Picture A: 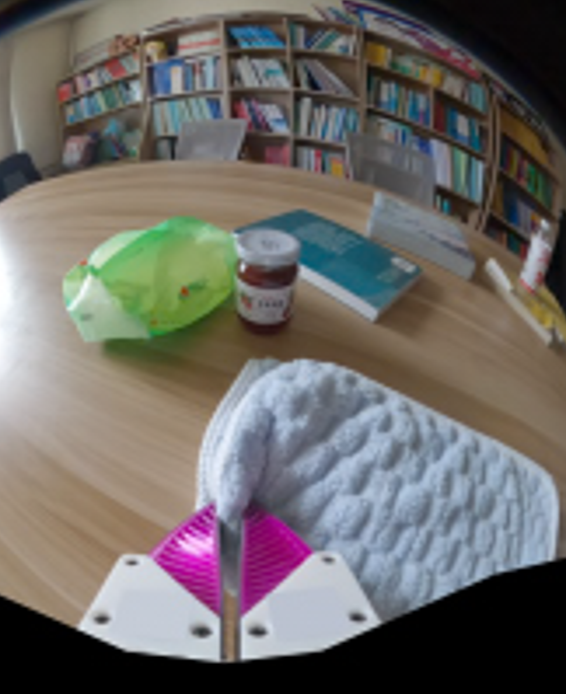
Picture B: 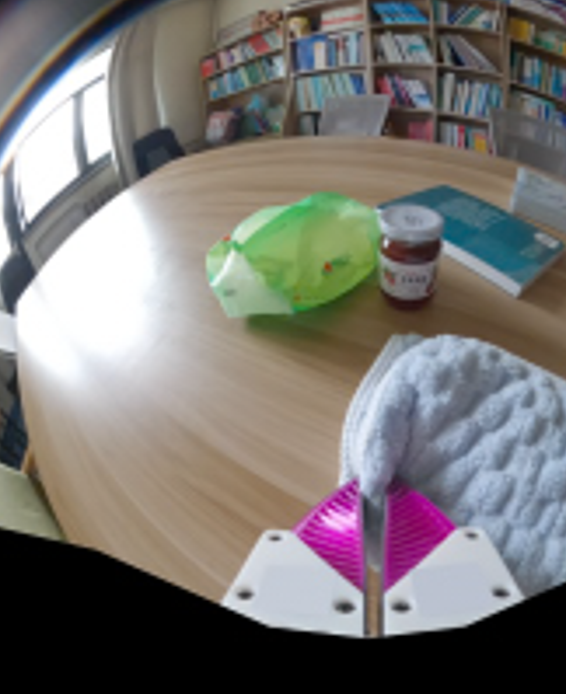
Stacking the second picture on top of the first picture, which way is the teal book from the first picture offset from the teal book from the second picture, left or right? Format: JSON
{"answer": "left"}
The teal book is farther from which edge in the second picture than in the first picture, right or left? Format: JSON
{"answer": "left"}
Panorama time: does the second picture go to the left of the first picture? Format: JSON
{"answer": "yes"}
